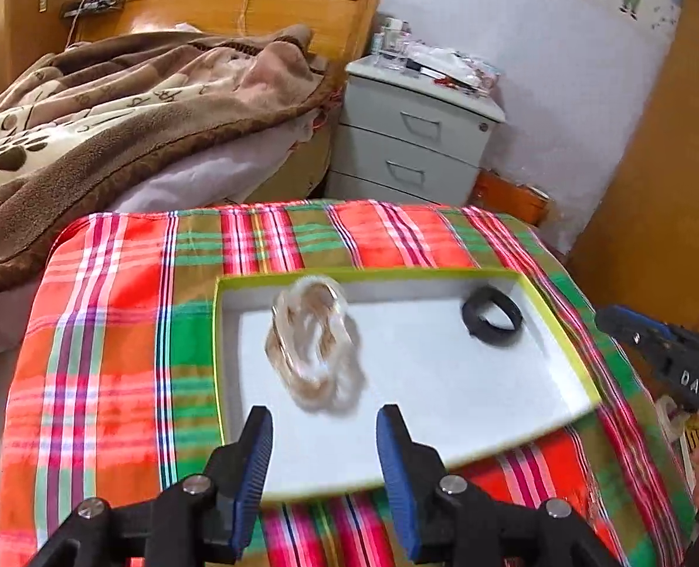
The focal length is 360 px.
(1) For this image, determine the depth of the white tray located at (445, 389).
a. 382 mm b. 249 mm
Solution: b
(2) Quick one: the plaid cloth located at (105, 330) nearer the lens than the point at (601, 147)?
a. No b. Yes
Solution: b
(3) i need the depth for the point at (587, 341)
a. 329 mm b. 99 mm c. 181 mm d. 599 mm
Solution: a
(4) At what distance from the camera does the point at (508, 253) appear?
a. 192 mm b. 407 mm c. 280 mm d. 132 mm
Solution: b
